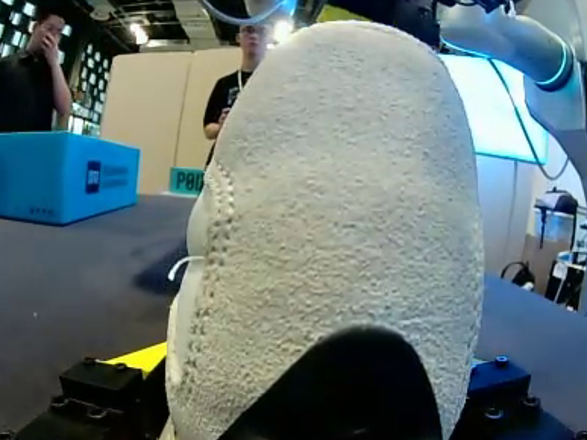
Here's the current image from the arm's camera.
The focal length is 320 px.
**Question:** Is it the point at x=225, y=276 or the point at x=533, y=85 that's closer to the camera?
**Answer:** The point at x=225, y=276

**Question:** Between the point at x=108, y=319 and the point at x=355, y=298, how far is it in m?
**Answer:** 0.180 m

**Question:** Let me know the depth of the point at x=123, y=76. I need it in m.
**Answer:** 2.360 m

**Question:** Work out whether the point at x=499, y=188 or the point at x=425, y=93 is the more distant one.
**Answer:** The point at x=499, y=188

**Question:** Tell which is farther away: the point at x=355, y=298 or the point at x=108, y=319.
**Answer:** The point at x=108, y=319

